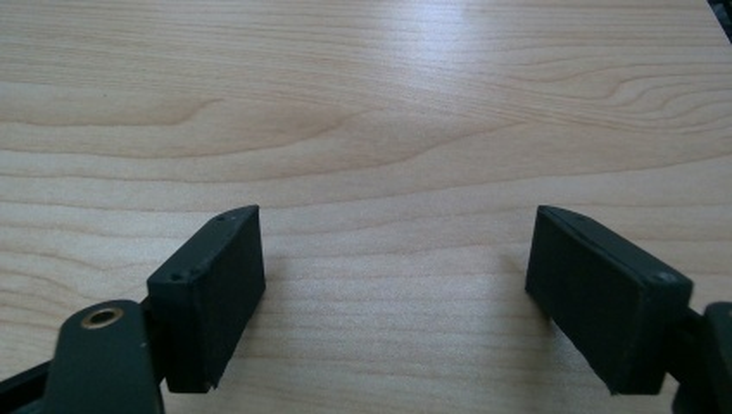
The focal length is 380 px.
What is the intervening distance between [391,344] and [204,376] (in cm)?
4.8

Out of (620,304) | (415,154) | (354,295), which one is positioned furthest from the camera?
(415,154)

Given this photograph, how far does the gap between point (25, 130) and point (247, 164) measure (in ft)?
0.270

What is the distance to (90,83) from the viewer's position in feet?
0.467

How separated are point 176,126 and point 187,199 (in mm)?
31

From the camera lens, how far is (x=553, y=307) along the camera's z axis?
8.5 cm

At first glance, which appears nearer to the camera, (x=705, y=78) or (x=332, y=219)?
(x=332, y=219)

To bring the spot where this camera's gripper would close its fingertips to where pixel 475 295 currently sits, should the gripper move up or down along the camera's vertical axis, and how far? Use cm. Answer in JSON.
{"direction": "down", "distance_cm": 1.8}

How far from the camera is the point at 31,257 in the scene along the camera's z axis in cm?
10.9

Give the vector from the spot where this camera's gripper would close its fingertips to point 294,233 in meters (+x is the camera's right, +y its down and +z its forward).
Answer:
(-0.030, 0.002, 0.000)

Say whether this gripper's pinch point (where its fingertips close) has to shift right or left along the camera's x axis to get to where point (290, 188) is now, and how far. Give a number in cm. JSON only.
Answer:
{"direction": "left", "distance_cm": 3.3}

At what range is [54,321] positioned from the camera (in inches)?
3.93

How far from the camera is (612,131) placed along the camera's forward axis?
5.18 inches

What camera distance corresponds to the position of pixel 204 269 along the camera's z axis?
0.209 ft

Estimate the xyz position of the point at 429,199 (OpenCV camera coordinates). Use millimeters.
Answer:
(20, -2, 118)

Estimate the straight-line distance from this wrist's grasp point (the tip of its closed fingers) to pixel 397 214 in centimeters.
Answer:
0.5

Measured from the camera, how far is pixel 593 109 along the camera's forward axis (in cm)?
13.6

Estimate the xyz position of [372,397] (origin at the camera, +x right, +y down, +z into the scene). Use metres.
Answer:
(0.002, 0.047, 0.092)

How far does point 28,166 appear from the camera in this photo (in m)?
0.124

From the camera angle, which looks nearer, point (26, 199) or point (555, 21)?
point (26, 199)

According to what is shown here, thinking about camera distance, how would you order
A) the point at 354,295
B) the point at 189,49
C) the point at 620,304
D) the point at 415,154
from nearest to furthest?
the point at 620,304, the point at 354,295, the point at 415,154, the point at 189,49

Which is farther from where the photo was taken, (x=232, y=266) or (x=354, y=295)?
(x=354, y=295)

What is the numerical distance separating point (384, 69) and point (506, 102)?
4.8 cm

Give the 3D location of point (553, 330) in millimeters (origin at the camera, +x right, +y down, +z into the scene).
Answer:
(50, 33, 99)

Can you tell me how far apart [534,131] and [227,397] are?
125 mm

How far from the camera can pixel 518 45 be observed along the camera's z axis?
153 millimetres

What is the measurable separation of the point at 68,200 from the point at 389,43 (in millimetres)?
127
